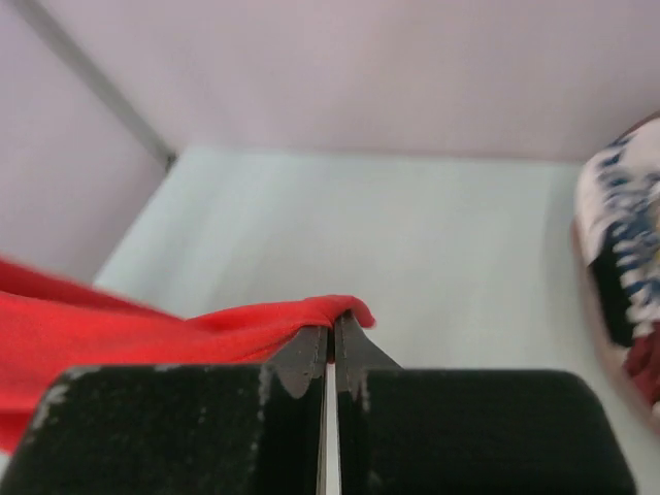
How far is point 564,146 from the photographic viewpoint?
1.860 ft

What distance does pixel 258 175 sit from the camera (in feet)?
2.497

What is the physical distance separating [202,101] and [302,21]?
0.920ft

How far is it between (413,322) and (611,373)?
0.221 meters

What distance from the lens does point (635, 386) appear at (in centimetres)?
36.6

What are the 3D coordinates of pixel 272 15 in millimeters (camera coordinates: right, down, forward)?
(-87, -296, 526)

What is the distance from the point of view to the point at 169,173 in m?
0.855

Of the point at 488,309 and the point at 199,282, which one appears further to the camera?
the point at 199,282

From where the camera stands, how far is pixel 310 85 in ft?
1.996

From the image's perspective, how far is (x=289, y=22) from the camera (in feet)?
1.727

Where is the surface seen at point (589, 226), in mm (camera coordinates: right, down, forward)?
(253, -14, 400)

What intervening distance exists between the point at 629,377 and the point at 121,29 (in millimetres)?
810

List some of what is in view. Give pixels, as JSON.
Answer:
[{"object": "cloth", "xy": [207, 329]}]

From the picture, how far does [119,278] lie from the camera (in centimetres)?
74.3

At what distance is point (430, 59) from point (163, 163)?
2.058ft

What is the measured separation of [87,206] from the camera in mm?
752

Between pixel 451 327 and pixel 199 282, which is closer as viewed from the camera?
pixel 451 327

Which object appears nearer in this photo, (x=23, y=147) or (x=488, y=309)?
(x=488, y=309)
